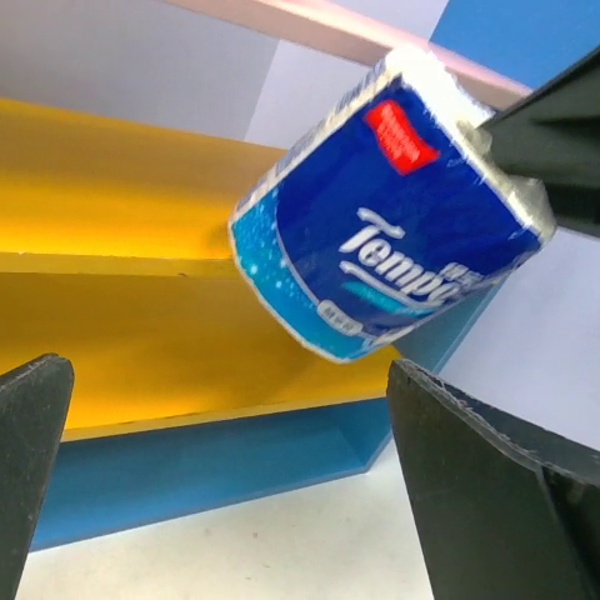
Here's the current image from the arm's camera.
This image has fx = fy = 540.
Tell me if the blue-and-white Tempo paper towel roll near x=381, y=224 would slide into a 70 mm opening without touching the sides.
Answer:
No.
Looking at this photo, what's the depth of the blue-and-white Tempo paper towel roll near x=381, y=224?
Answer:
216 mm.
